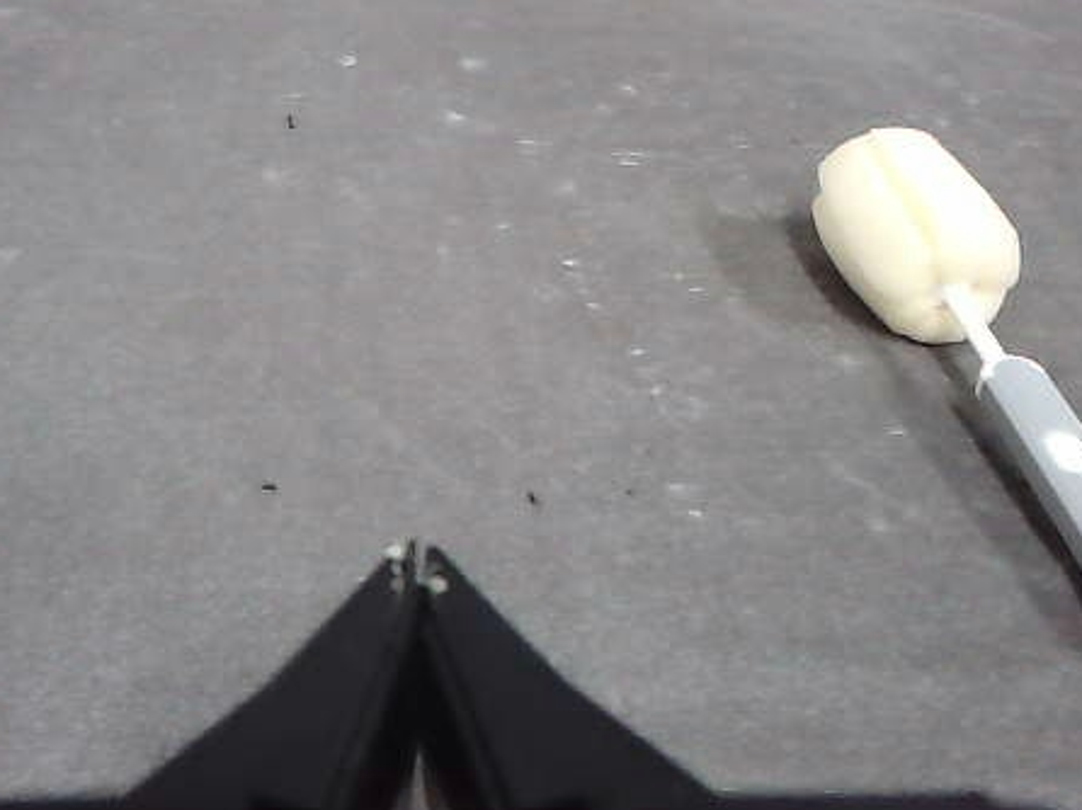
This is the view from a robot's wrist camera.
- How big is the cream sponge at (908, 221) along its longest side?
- 7.8 centimetres.
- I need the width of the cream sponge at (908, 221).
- 5.1 centimetres.
